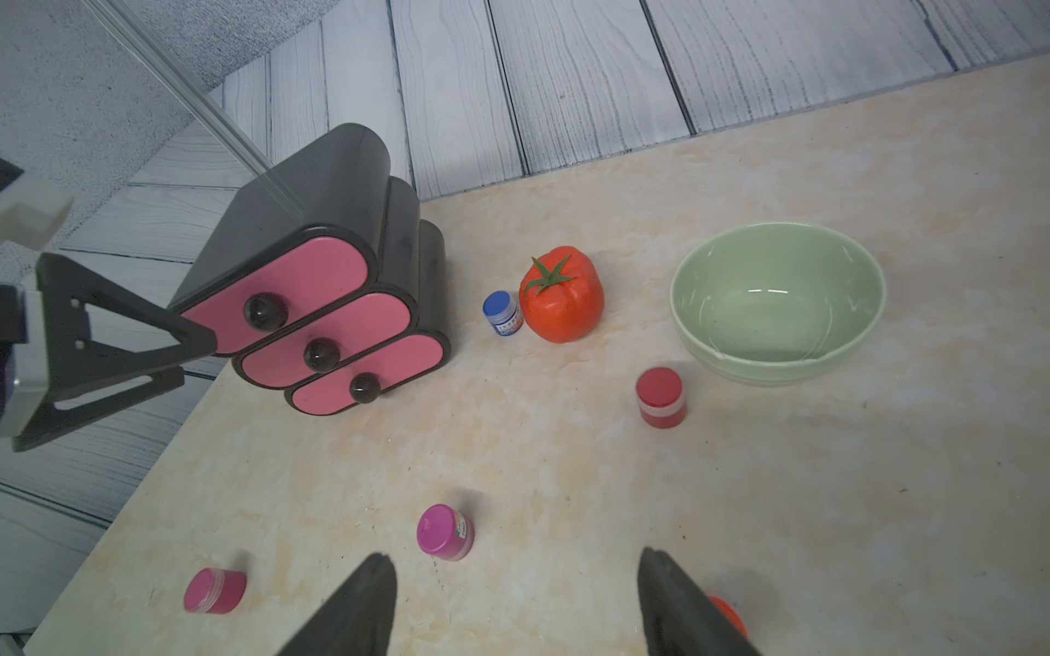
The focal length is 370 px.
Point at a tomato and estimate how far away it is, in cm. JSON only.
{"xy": [559, 292], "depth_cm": 30.5}
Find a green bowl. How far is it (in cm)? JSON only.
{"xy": [778, 290], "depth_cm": 27.1}
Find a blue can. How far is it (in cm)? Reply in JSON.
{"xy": [501, 308], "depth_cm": 36.8}
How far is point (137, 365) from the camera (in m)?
0.199
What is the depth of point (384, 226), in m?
0.354
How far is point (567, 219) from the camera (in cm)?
44.8
